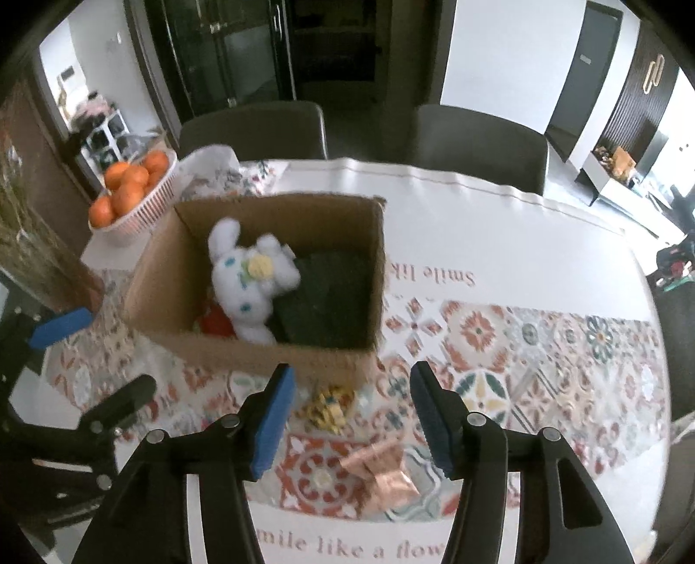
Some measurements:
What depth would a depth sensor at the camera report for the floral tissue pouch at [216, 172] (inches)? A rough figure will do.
approximately 16 in
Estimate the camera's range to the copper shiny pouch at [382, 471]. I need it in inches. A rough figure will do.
approximately 9 in
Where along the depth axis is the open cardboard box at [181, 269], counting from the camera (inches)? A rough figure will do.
approximately 11 in
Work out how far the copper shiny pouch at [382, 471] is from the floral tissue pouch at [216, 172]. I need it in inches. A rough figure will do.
approximately 20 in
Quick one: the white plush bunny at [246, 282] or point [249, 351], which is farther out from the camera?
the white plush bunny at [246, 282]
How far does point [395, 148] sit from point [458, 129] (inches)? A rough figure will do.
approximately 45 in
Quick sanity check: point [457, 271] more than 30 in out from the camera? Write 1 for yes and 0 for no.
0
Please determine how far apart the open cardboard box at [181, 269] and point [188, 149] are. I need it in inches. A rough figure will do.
approximately 17 in
